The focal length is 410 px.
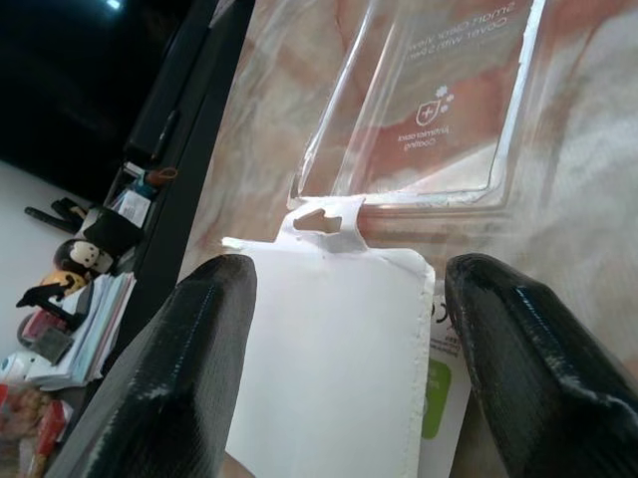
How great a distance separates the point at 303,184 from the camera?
0.21 metres

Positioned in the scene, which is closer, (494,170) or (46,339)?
(494,170)

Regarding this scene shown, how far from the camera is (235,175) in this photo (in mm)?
291

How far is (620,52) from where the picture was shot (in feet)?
0.38

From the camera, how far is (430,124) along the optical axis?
0.520 feet

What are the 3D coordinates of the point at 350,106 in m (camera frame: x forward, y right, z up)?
(0.208, 0.015, 0.069)

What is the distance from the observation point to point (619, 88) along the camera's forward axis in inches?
4.37

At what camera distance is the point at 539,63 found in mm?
132

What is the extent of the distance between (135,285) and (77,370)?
0.20 metres

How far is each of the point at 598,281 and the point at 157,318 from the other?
3.83 inches

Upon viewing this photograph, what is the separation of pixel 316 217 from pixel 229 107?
0.26m

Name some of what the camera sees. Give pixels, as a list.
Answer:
- clear plastic tray (438,111)
- white card (330,349)

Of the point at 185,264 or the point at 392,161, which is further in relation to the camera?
the point at 185,264

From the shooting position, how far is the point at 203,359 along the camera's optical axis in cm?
5.9

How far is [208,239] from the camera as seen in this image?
280mm

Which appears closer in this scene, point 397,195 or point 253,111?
point 397,195

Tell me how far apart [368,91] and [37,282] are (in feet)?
4.04

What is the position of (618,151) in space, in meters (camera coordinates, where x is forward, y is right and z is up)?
(0.104, 0.077, 0.023)
